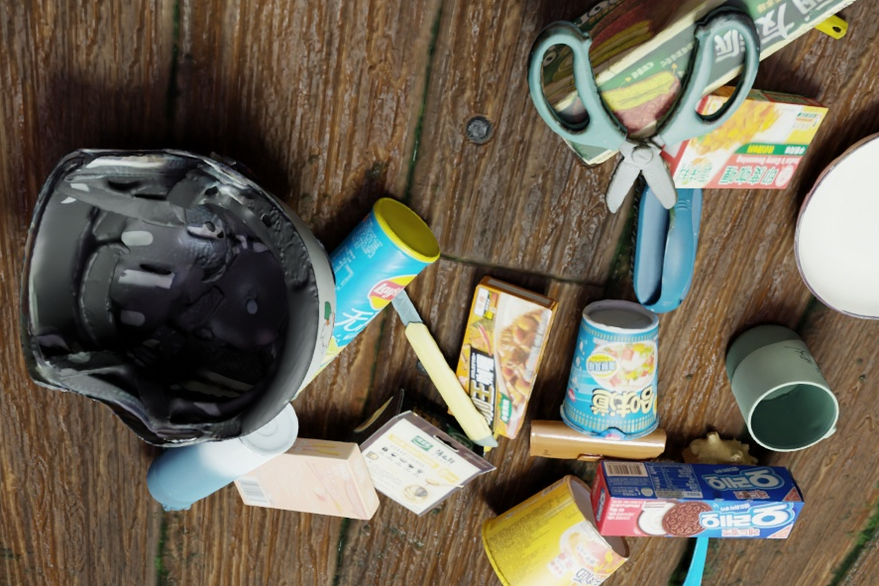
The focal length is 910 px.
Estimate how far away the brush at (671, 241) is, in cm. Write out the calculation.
Edge pixels: (677, 189), (665, 313)
Actual size across the line of sight ≈ 10.9 cm
Apparent size = √((677 - 665)² + (313 - 189)²) = 125 px
Distance from the camera = focal length × actual size / apparent size = 910 × 10.9 / 125 = 79.4 cm
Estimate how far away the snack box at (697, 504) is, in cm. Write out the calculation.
Edge pixels: (590, 497), (803, 504)
Actual size across the line of sight ≈ 21.7 cm
Apparent size = √((803 - 590)² + (504 - 497)²) = 213 px
Distance from the camera = focal length × actual size / apparent size = 910 × 21.7 / 213 = 92.7 cm
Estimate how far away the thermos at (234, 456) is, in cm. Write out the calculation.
Edge pixels: (151, 494), (295, 410)
Actual size across the line of sight ≈ 16.1 cm
Apparent size = √((295 - 151)² + (494 - 410)²) = 167 px
Distance from the camera = focal length × actual size / apparent size = 910 × 16.1 / 167 = 87.7 cm
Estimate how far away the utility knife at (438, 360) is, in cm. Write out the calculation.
Edge pixels: (394, 298), (488, 449)
Actual size across the line of sight ≈ 17.2 cm
Apparent size = √((488 - 394)² + (449 - 298)²) = 178 px
Distance from the camera = focal length × actual size / apparent size = 910 × 17.2 / 178 = 87.9 cm
